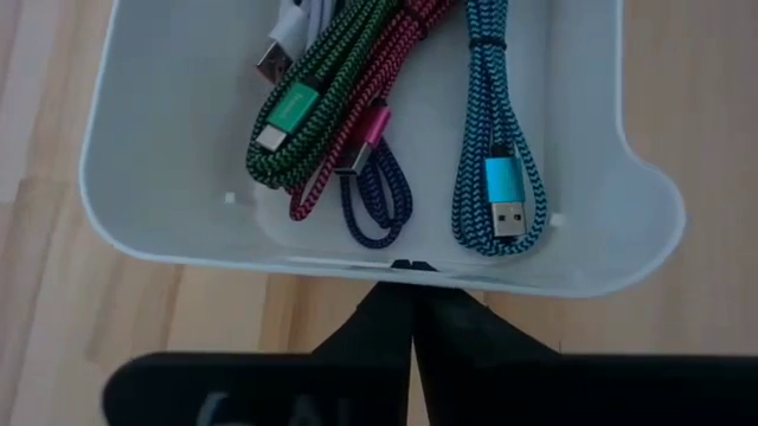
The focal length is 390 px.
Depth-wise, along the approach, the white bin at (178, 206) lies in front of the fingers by 2.0 cm.
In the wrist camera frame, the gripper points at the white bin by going up.
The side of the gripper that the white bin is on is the left.
